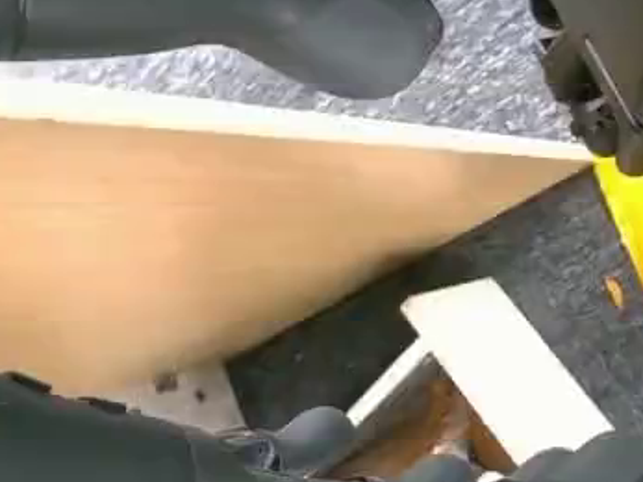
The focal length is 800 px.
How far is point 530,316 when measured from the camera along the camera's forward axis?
602 millimetres

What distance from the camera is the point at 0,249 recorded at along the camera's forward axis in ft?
1.059

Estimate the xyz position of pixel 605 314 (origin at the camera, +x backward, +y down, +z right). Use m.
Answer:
(-0.565, 0.054, 0.208)

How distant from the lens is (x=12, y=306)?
397 millimetres

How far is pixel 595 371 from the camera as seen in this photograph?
1.870ft

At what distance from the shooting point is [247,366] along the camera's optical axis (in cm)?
78.9

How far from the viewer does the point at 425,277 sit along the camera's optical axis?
0.664 meters

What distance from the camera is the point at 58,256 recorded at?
35.3 centimetres

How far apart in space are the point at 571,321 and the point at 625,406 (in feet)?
0.241

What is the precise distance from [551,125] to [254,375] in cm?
37.5

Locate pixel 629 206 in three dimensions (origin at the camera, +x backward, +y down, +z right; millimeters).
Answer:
(-554, -25, 222)

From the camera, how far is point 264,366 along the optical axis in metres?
0.775

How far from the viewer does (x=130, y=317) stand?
1.645 feet

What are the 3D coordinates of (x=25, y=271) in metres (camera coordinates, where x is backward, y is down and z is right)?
(-0.355, 0.013, -0.122)
